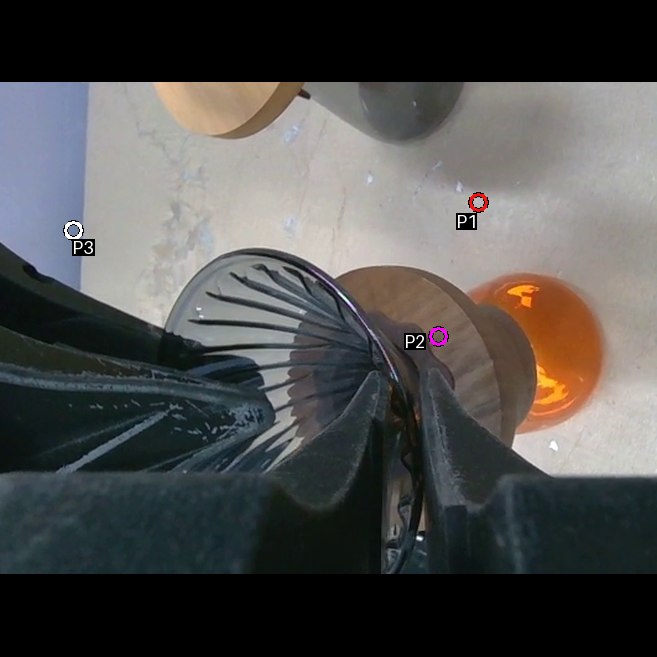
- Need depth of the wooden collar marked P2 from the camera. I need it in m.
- The wooden collar marked P2 sits about 0.182 m away.
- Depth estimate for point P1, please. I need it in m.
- Somewhere near 0.315 m.
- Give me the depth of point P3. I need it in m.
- Maybe 0.680 m.
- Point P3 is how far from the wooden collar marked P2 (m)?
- Around 0.611 m, point to point.
